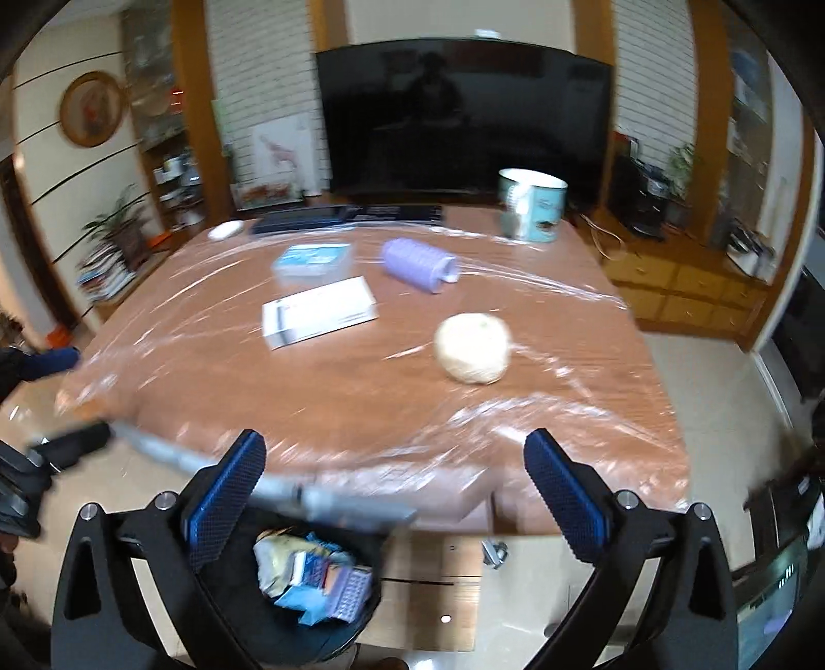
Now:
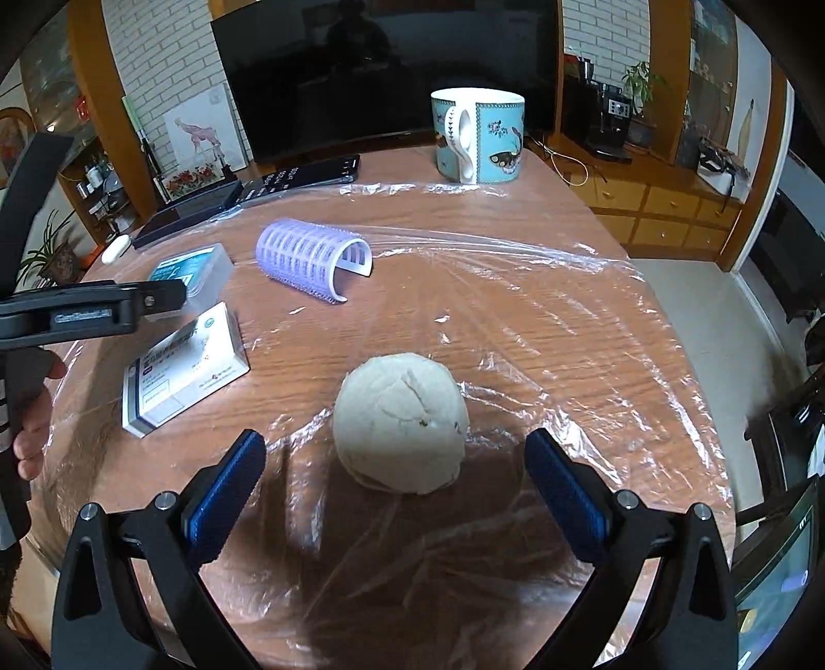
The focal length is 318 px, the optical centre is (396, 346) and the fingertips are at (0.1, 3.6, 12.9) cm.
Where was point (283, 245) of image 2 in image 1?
[402, 252]
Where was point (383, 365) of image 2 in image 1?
[468, 317]
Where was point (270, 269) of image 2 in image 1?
[390, 266]
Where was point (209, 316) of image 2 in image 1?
[348, 282]
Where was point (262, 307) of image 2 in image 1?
[379, 288]
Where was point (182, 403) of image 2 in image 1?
[320, 329]
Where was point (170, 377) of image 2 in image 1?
[313, 311]
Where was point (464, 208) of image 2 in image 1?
[515, 255]
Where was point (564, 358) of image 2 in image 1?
[566, 339]
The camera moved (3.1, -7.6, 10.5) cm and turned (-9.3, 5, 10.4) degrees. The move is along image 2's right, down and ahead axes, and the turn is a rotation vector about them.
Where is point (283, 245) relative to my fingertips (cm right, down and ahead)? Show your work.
Same point in image 1: (402, 252)
Lens distortion: too large to triangulate
Depth ≈ 18.0 cm
Right of the camera ≈ -6.9 cm
Down from the camera ≈ -6.2 cm
Offset = (right, down, depth) − fingertips = (-6.9, -6.2, 18.0) − (0.1, 3.6, 12.9) = (-7.0, -9.8, 5.1) cm
Is that point where the fingertips would close? no
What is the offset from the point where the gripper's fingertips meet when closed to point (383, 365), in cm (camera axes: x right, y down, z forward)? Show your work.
Same point in image 1: (468, 317)
Lens distortion: small
Without the rotation = (468, 317) rotated by (9.3, -5, -10.4) degrees = (430, 254)
Parallax in y = 254 − 365 = -111 px
Pixels from centre = 254 − 346 = -92 px
Depth = (focal length × move down − pixels from centre × move ahead) / parallax = (318 × (-7.6) − (-92) × 10.5) / (-111) = (-2416.8 − (-966)) / (-111) = -1450.8 / (-111) = 13.1 cm
Right of the camera = (x − centre x) × depth / focal length = (383 − 396) × 13.1 / 318 = -0.5 cm
Down from the camera = (y − centre y) × depth / focal length = (365 − 346) × 13.1 / 318 = 0.8 cm
Offset = (right, down, depth) − fingertips = (-0.5, 0.8, 13.1) − (0.1, 3.6, 12.9) = (-0.6, -2.8, 0.2) cm
Is that point where the fingertips would close? no
